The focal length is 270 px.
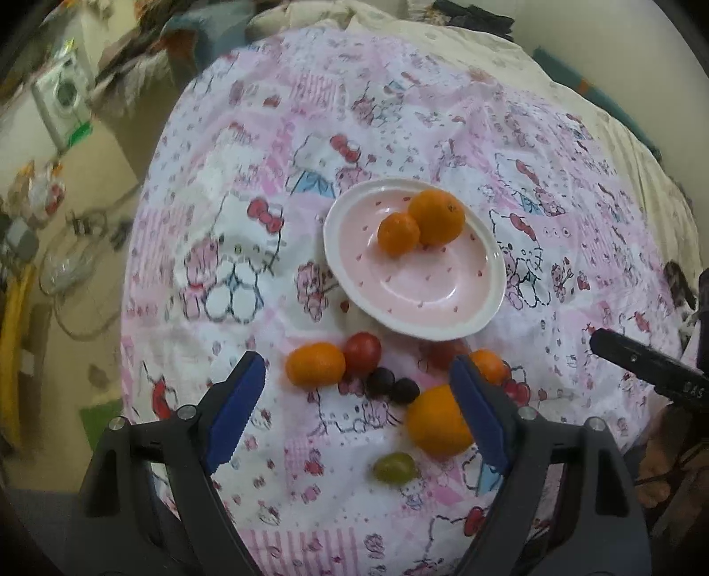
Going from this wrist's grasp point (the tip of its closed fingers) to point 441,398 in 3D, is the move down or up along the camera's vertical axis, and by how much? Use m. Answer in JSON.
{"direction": "down", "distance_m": 0.052}

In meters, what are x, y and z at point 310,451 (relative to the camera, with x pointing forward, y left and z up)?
(0.178, 0.035, -0.128)

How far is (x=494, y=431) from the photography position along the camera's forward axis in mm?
66

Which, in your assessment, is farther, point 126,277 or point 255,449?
point 126,277

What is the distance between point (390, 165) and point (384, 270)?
154 millimetres

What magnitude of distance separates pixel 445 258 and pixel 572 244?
0.24 meters

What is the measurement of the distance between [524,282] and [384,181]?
20.6 centimetres

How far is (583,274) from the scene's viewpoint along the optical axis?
30.8 cm

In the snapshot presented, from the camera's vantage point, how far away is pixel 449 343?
0.742 feet

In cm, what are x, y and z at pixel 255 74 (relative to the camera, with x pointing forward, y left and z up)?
(33.3, 16.8, 35.1)

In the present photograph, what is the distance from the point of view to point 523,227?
0.31m

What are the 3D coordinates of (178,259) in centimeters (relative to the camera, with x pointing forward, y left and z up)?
(22.8, 17.5, 2.4)

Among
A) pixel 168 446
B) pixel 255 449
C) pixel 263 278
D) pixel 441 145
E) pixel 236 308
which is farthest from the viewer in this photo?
pixel 441 145

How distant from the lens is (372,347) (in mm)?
213

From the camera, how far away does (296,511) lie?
15.1 cm

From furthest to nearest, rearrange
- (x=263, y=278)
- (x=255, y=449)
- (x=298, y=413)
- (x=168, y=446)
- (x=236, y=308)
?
1. (x=263, y=278)
2. (x=236, y=308)
3. (x=298, y=413)
4. (x=255, y=449)
5. (x=168, y=446)

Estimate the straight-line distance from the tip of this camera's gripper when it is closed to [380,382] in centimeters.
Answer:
9.4

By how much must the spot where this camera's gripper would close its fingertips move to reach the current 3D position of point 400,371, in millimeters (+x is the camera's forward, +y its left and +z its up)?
(98, -40, -42)

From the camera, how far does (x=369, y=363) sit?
0.21m

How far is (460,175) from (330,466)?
1.266ft

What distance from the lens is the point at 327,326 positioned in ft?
0.76

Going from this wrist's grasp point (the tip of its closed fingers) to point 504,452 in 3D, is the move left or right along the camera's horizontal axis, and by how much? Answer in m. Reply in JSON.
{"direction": "right", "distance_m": 0.041}

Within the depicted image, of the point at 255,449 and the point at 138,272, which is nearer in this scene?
the point at 255,449

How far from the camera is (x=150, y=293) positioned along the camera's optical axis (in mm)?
234

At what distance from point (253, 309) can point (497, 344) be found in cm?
23.7

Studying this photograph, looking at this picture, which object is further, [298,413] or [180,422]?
[298,413]

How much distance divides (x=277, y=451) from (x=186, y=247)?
206 mm
